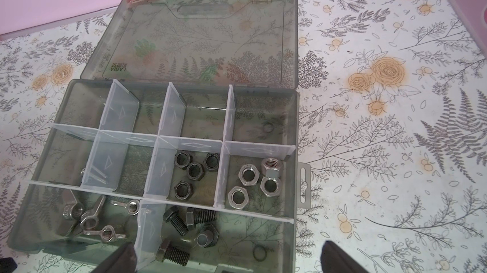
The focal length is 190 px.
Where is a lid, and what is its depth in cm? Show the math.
Pixel: (213, 35)
Opposite edges: (107, 28), (297, 36)
Span in pixels = √((297 − 107)² + (36 − 28)²) = 190 px
Real span ≈ 30.7 cm
Distance = focal length × real span / span in pixels = 190 × 30.7 / 190 = 30.7 cm
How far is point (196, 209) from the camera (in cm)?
22.3
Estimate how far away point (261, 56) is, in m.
0.290
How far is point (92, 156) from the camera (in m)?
0.214
